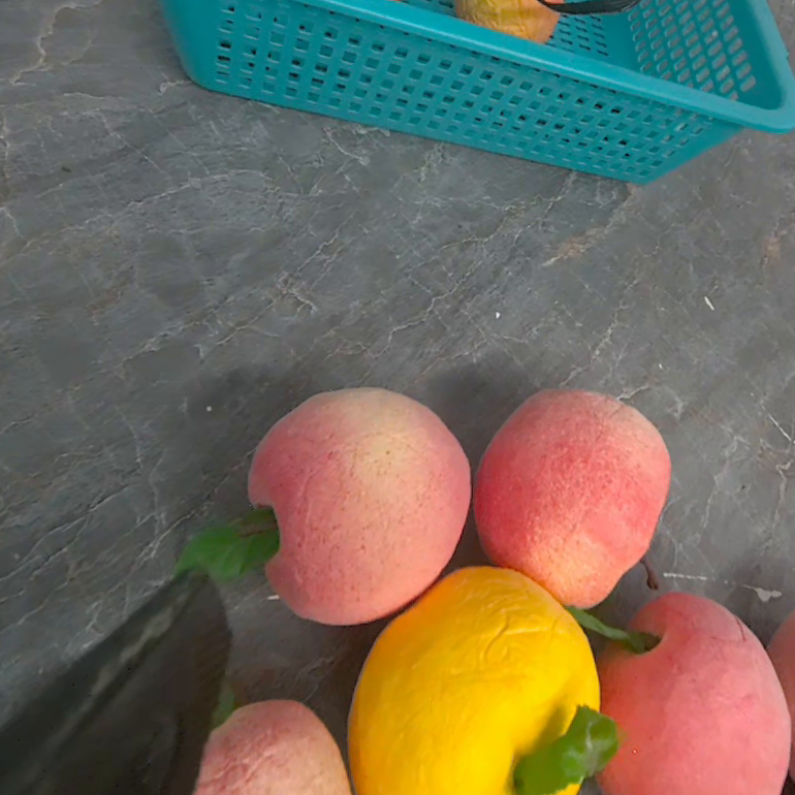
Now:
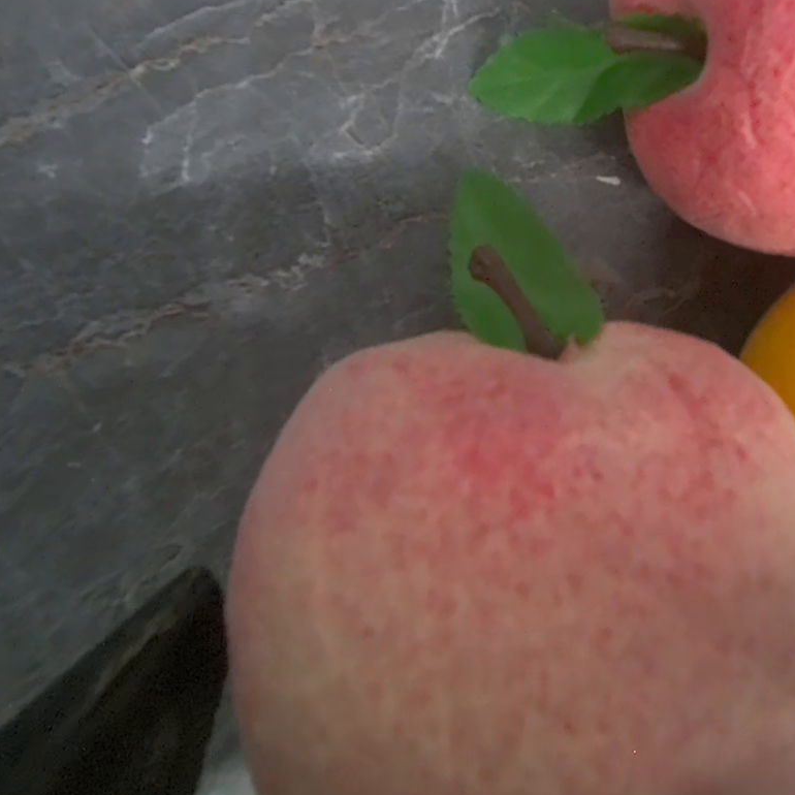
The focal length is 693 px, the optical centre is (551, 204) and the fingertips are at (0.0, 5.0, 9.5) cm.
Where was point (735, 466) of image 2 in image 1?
[240, 776]
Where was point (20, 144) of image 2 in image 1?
out of view
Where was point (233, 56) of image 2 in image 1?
[15, 605]
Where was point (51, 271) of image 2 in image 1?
out of view
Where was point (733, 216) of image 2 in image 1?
[315, 614]
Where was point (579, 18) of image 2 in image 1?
[229, 516]
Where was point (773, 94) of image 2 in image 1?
[301, 556]
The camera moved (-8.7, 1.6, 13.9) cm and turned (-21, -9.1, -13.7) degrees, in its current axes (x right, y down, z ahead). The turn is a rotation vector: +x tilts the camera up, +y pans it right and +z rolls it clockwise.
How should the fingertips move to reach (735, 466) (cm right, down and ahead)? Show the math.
In image 1: (240, 776)
Lens distortion: small
Corrected for the turn = (240, 776) rotated by (21, 9.1, 13.7) degrees = (334, 365)
Parallax in x = 334 − 735 = -401 px
Pixels from centre = 334 − 551 = -217 px
Depth = (focal length × move right − pixels from centre × move ahead) / parallax = (693 × (-8.7) − (-217) × 13.9) / (-401) = (-6029.1 − (-3016.3)) / (-401) = -3012.8 / (-401) = 7.5 cm
Right of the camera = (x − centre x) × depth / focal length = (735 − 551) × 7.5 / 693 = 2.0 cm
Down from the camera = (y − centre y) × depth / focal length = (466 − 204) × 7.5 / 693 = 2.8 cm
Offset = (right, down, depth) − fingertips = (2.0, 2.8, 7.5) − (0.0, 5.0, 9.5) = (2.0, -2.2, -2.0) cm
If I closed now, would that point be between the fingertips? no
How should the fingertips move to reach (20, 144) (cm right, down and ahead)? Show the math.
In image 1: out of view, so can't triangulate
Estimated depth ≈ 11.5 cm
Right of the camera = (x − centre x) × depth / focal length = (20 − 551) × 11.5 / 693 = -8.8 cm
Down from the camera = (y − centre y) × depth / focal length = (144 − 204) × 11.5 / 693 = -1.0 cm
Offset = (right, down, depth) − fingertips = (-8.8, -1.0, 11.5) − (0.0, 5.0, 9.5) = (-8.8, -6.0, 2.0) cm
If I closed now, would that point be between the fingertips? no
